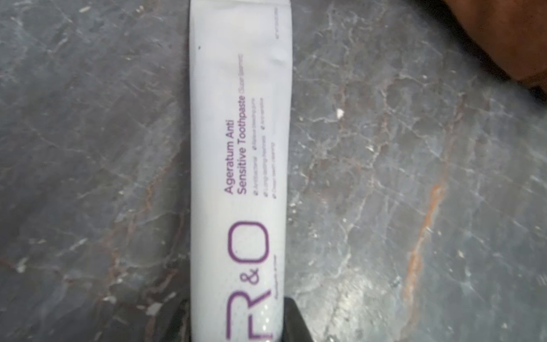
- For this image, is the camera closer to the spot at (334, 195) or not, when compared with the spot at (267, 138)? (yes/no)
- No
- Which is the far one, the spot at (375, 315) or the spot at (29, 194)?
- The spot at (375, 315)
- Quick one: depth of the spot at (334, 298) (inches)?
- Around 4.5 in
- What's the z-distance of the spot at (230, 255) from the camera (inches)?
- Around 3.2 in
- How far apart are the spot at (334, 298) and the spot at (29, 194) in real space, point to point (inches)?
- Around 4.8 in
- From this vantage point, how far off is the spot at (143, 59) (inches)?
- Around 4.5 in
